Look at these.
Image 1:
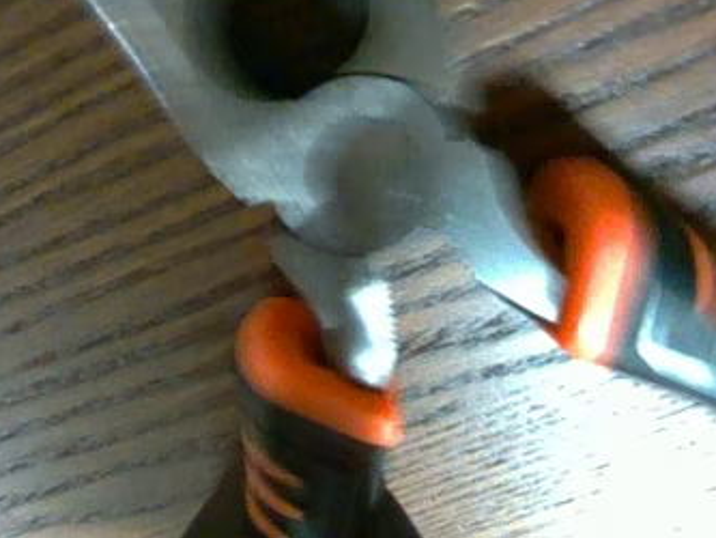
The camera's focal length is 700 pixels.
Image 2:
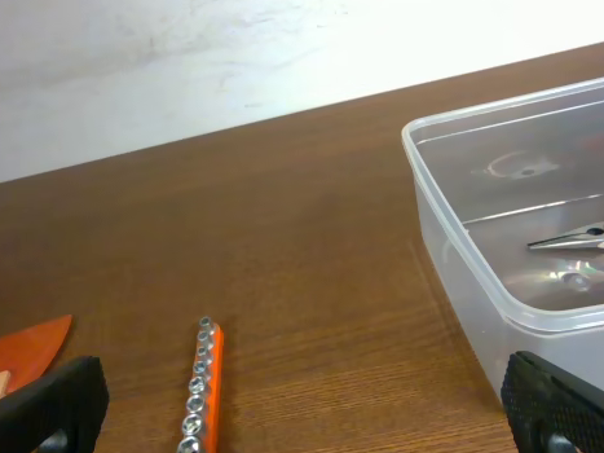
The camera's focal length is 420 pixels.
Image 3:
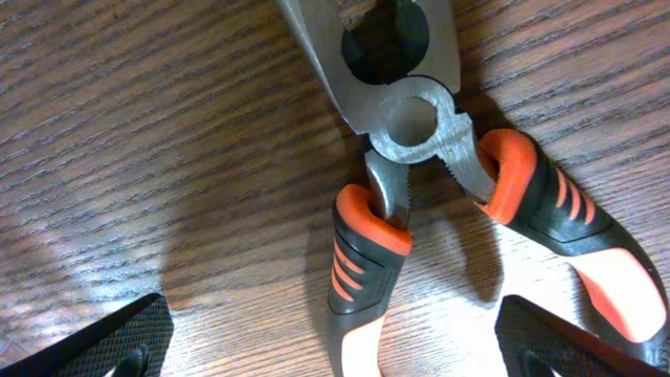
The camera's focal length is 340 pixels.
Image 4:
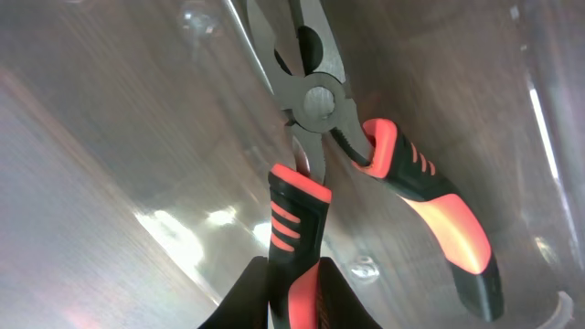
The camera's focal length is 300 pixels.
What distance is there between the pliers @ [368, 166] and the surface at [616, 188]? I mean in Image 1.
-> 1.0 inches
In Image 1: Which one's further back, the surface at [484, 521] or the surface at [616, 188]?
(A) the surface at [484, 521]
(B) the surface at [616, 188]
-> A
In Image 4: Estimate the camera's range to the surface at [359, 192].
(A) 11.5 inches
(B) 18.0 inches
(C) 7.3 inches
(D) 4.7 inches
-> D
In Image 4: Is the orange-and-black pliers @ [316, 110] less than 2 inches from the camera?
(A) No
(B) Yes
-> A
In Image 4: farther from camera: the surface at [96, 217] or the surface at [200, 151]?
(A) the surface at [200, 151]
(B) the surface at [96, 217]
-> B
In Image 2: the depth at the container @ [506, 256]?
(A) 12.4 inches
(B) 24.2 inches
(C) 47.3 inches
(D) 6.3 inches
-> A
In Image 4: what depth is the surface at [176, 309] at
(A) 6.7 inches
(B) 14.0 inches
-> A
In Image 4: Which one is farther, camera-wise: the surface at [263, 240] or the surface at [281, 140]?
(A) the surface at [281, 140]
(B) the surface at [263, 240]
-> B
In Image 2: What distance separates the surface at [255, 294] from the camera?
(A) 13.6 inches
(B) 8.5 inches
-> A
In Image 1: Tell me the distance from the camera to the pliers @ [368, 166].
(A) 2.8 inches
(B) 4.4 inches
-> A
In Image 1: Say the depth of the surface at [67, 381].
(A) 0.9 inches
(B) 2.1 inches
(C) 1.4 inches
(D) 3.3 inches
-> D
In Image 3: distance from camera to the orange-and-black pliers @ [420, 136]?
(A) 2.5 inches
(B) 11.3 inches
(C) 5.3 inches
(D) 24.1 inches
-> A
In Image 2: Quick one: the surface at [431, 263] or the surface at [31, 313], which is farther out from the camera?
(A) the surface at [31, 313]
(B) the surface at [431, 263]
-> A
